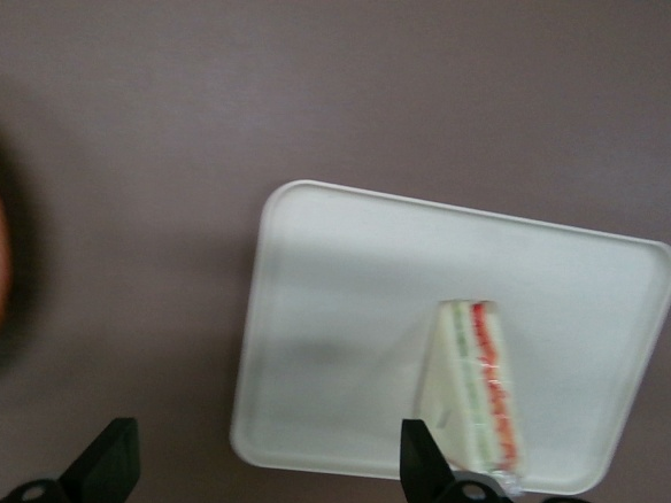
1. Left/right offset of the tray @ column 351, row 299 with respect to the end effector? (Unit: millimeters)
Just about 52 mm right.
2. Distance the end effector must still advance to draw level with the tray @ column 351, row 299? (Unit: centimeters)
23.1 cm or so.
